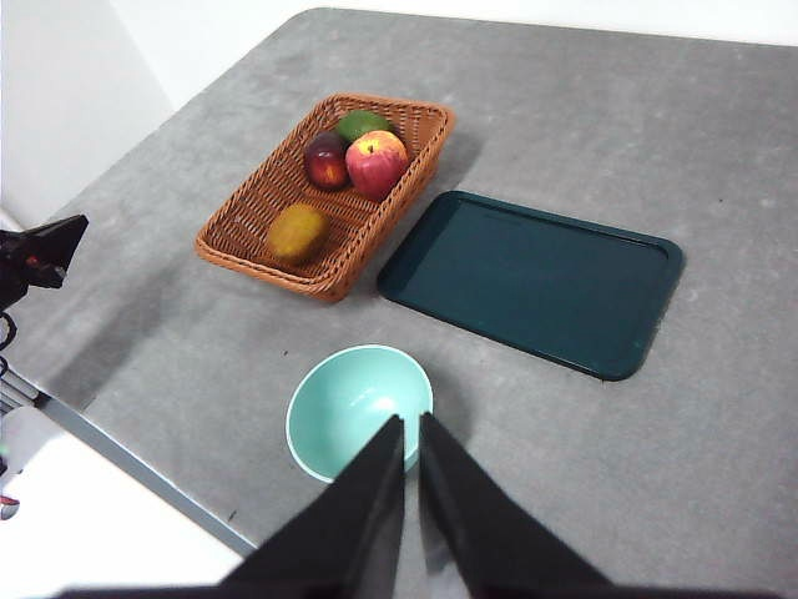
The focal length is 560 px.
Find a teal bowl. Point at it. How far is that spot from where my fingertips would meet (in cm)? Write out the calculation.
Where the fingertips would meet: pixel (413, 432), depth ≈ 12.3 cm
Teal bowl: pixel (367, 383), depth ≈ 48.6 cm
Forward = object depth - fingertip depth = 48.6 - 12.3 = 36.3 cm
Right of the fingertips ≈ -3.7 cm
Down from the fingertips ≈ 4.5 cm
Total distance = √(forward² + right² + down²) = √(36.3² + (-3.7)² + 4.5²) = 36.8 cm
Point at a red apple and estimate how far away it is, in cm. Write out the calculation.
Pixel: (378, 161)
Edges: (355, 189), (393, 135)
Span in pixels = √((393 - 355)² + (189 - 135)²) = 66 px
Real span ≈ 7.2 cm
Distance = focal length × real span / span in pixels = 560 × 7.2 / 66 = 61.1 cm
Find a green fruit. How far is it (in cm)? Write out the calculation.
Pixel: (362, 121)
Edges: (336, 130), (382, 117)
Span in pixels = √((382 - 336)² + (130 - 117)²) = 48 px
Real span ≈ 5.9 cm
Distance = focal length × real span / span in pixels = 560 × 5.9 / 48 = 68.8 cm
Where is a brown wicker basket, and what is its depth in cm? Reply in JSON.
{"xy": [231, 240], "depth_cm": 63.3}
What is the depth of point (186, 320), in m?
0.621
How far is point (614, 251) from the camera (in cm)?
54.7
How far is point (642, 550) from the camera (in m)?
0.390
